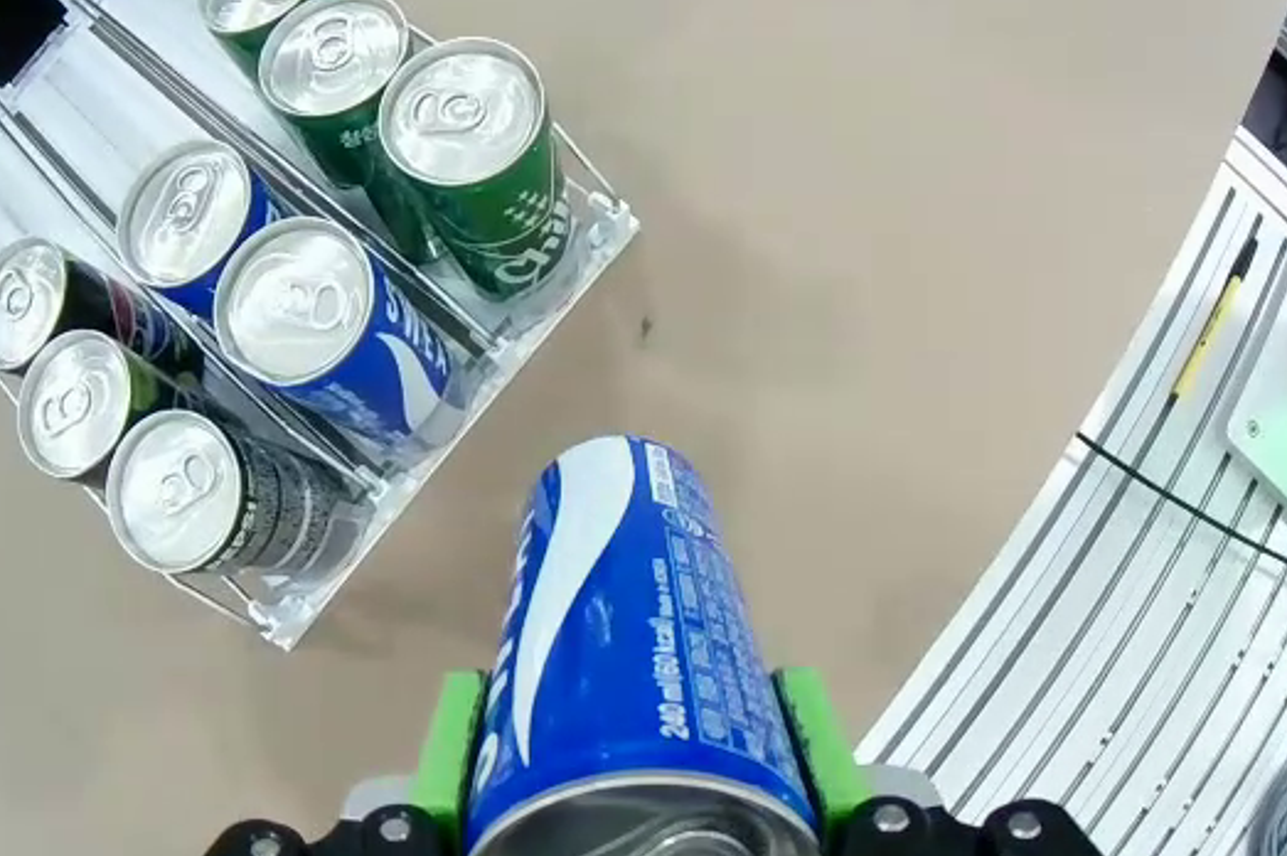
What's the depth to the blue-and-white can seen at <316, 321>? Tell me briefly.
Depth: 24.7 cm.
Tell me if the blue-and-white can seen at <316, 321> would slide into a 10 cm opening without touching the sides.
Yep.
